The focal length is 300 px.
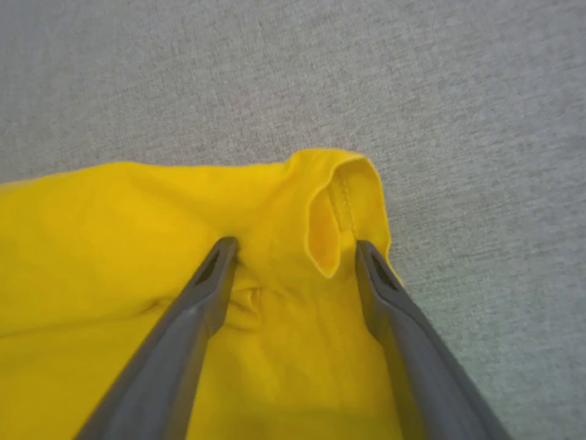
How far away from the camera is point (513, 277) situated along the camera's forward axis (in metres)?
0.089

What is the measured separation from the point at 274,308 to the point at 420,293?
47mm

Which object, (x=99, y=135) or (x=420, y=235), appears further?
(x=99, y=135)

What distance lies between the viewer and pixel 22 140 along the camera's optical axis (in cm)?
12.7

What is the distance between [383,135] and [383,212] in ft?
0.084

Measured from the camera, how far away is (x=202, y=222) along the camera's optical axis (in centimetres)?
10.6

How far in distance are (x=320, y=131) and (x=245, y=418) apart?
0.100 m

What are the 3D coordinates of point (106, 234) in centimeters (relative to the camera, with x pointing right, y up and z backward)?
(-6.7, -0.5, -10.6)

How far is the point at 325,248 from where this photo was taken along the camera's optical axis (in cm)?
9.7

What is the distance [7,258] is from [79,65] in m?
0.087

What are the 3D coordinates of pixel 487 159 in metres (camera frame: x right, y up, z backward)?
(0.060, 0.019, -0.094)

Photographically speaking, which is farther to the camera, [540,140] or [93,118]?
[93,118]

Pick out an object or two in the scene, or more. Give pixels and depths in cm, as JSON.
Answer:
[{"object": "curled hem", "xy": [341, 205], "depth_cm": 10.1}]

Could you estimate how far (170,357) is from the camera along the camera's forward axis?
0.064 metres

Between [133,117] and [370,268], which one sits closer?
[370,268]

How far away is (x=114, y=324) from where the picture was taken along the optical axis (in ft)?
0.352

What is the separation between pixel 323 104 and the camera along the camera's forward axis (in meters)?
0.104

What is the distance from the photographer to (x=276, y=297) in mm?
103
